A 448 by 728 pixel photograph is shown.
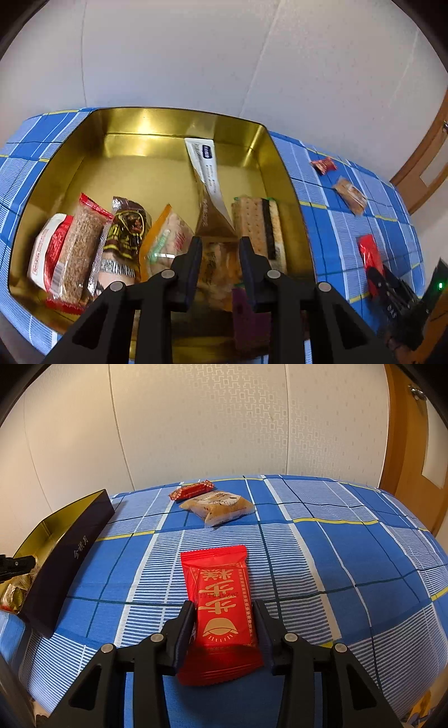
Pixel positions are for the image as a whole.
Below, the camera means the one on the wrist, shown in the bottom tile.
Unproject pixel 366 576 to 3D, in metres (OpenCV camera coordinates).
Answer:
(0.147, 0.017, 0.130)

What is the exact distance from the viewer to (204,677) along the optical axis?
0.091 metres

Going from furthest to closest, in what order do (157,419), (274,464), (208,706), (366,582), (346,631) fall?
1. (274,464)
2. (157,419)
3. (366,582)
4. (346,631)
5. (208,706)

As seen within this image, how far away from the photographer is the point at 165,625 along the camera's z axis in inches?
3.52

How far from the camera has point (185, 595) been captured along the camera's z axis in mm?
142

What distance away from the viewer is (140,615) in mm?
130

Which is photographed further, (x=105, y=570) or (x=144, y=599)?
(x=105, y=570)

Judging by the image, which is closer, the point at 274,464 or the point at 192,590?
the point at 192,590

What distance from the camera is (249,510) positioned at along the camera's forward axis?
8.47 inches

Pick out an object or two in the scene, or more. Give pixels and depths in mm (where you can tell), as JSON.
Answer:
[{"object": "red snack packet", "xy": [221, 596], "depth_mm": 117}, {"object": "wooden door", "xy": [411, 448]}, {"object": "small red packet", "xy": [192, 490], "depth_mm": 271}, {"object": "cloth", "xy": [336, 560], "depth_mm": 151}, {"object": "tan pastry packet", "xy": [218, 505], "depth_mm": 196}]

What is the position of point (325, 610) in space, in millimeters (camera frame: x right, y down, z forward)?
(83, 41, 117)

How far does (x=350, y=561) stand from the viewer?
0.484ft

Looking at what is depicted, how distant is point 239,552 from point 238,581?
3.6 centimetres

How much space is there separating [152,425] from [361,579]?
45.6 cm

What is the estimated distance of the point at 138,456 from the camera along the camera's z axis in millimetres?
321

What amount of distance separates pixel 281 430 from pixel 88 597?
18.03 inches

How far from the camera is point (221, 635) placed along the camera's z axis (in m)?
0.097

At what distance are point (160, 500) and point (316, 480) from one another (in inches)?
12.67
